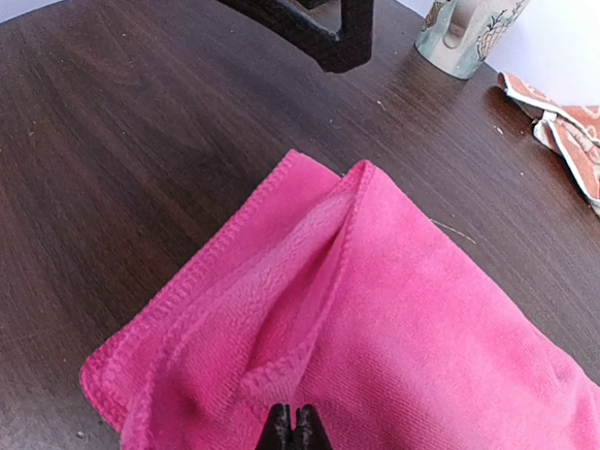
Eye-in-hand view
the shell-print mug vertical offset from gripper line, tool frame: Up by 15.9 cm
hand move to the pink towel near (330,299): Right by 1.3 cm, up by 1.8 cm and forward by 3.7 cm
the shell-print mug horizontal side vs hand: Right
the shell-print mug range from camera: 23.4 cm
